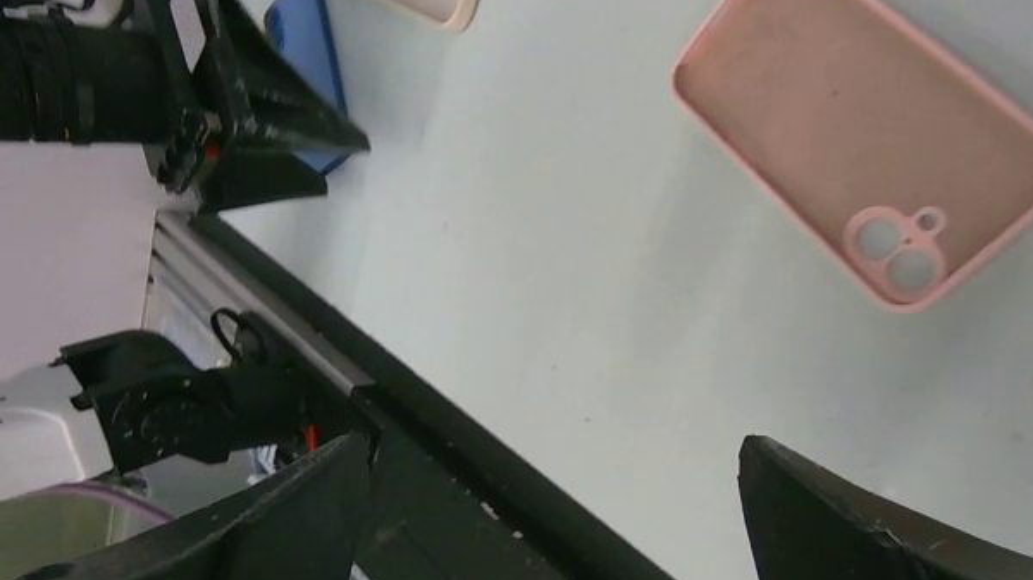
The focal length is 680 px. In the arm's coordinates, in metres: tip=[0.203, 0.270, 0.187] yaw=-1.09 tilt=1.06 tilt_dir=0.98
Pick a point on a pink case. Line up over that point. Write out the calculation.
Pink case: pixel (913, 169)
Where the gripper would land: (821, 406)
Gap right in the image ≈ 0.036 m
Gap up in the image ≈ 0.089 m
Image right, in the arm's axes = (cos(yaw), sin(yaw)) = (cos(-1.09), sin(-1.09)) = (0.462, -0.887)
Image up, in the arm's axes = (-sin(yaw), cos(yaw)) = (0.887, 0.462)
Move = gap right × image right + gap up × image up = 0.036 × (0.462, -0.887) + 0.089 × (0.887, 0.462) = (0.096, 0.009) m
New position = tip + move = (0.203, 0.270) + (0.096, 0.009) = (0.299, 0.279) m
Distance to move = √(0.096² + 0.009²) = 0.096 m
Already lined up (within 0.02 m)? 0.096 ≥ 0.02, so no
